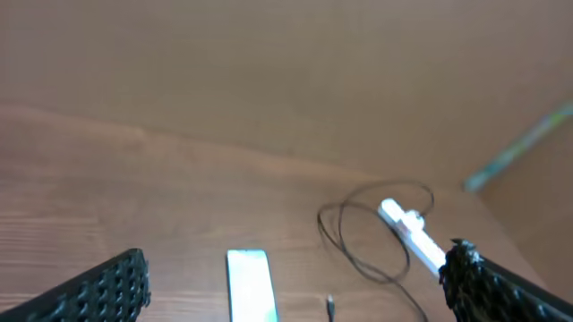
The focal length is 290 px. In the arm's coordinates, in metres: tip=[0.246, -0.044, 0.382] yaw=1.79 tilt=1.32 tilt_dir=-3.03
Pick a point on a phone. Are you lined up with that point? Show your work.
Phone: at (252, 295)
Where the gripper would land if lowered straight down: below the image
Gap right in the image ≈ 0.103 m
Gap up in the image ≈ 0.160 m
Image right, in the arm's axes = (cos(yaw), sin(yaw)) = (cos(1.79), sin(1.79)) = (-0.217, 0.976)
Image up, in the arm's axes = (-sin(yaw), cos(yaw)) = (-0.976, -0.217)
Move = gap right × image right + gap up × image up = 0.103 × (-0.217, 0.976) + 0.160 × (-0.976, -0.217) = (-0.179, 0.066) m
New position = tip + move = (0.246, -0.044) + (-0.179, 0.066) = (0.067, 0.022) m
Distance to move = √((-0.179)² + 0.066²) = 0.191 m
Lined up (within 0.02 m)? 0.191 ≥ 0.02, so no
